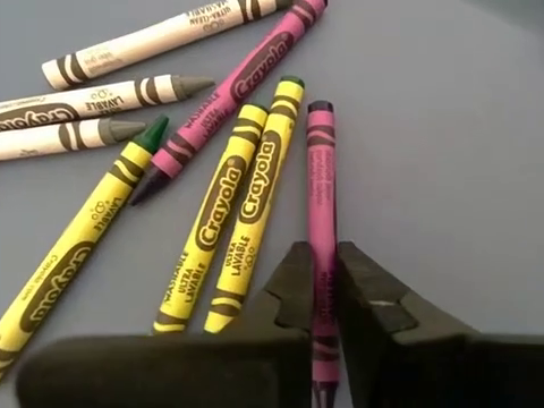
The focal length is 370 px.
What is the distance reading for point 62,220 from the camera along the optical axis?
0.374 feet

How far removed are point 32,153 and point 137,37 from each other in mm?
49

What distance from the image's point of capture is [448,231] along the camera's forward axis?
109 millimetres

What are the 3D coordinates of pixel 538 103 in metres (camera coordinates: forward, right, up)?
(0.116, 0.088, 0.033)

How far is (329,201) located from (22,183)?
3.72 inches

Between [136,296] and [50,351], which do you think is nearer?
[50,351]

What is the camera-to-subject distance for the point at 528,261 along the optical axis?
0.349 feet

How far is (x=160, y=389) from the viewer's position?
0.037 metres

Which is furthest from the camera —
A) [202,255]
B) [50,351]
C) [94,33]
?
[94,33]

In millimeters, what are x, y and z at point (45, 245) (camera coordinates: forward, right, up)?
(113, -67, -12)

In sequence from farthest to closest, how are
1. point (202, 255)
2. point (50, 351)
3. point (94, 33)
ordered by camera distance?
point (94, 33), point (202, 255), point (50, 351)

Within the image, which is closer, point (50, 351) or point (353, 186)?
point (50, 351)

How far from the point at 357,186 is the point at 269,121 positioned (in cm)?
3.4

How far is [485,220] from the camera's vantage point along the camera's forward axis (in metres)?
0.109

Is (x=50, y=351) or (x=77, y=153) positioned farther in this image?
(x=77, y=153)

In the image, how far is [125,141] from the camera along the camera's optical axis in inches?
4.74

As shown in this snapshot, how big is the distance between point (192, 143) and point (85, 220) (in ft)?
0.125

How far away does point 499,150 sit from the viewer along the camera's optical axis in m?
0.113

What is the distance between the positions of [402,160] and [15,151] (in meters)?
0.119

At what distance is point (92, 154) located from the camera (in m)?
0.119

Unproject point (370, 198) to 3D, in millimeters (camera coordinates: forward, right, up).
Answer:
(112, 30, 2)

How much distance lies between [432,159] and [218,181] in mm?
67

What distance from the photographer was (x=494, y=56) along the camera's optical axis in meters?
0.120
